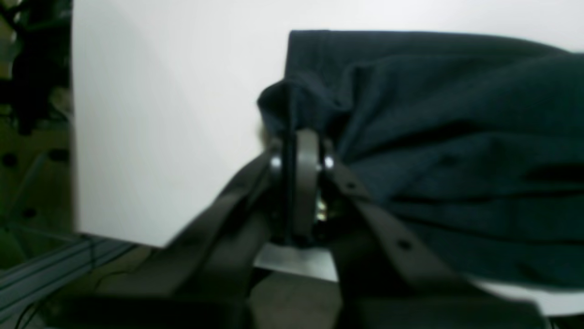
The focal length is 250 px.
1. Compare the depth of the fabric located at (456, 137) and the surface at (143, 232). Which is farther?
The surface at (143, 232)
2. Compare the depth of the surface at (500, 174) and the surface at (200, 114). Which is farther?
The surface at (200, 114)
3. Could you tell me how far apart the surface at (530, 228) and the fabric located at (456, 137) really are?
Around 60 millimeters
